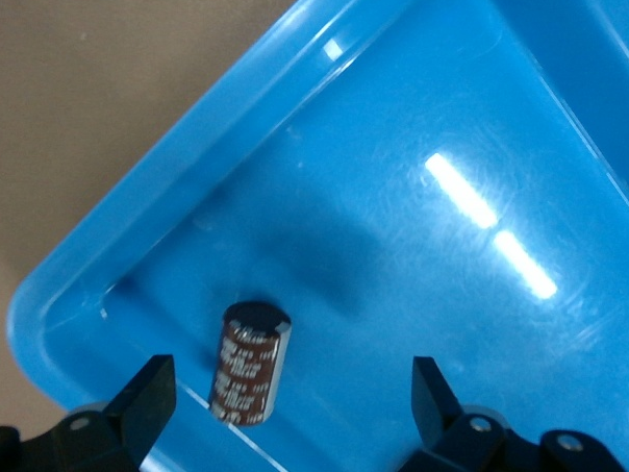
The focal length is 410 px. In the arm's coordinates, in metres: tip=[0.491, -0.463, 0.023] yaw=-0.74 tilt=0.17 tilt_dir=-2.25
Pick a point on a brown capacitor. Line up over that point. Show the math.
Brown capacitor: pixel (250, 362)
Spot straight below the gripper: (296, 342)
Error right in the image: about -0.017 m
Error up in the image: about 0.008 m (as if seen from straight overhead; perspective puts the point's pixel below the landing spot)
Image right, in the arm's axes = (cos(yaw), sin(yaw)) = (cos(-0.74), sin(-0.74)) = (0.738, -0.674)
Image up, in the arm's axes = (-sin(yaw), cos(yaw)) = (0.674, 0.738)
Move = error right * image right + error up * image up = -0.017 * (0.738, -0.674) + 0.008 * (0.674, 0.738) = (-0.007, 0.017) m
Target = tip + move = (0.491, -0.463) + (-0.007, 0.017) = (0.484, -0.446) m
Length of the move = sqrt((-0.007)^2 + 0.017^2) = 0.018 m
Lined up to begin with (within 0.02 m)? 0.018 < 0.02, so yes
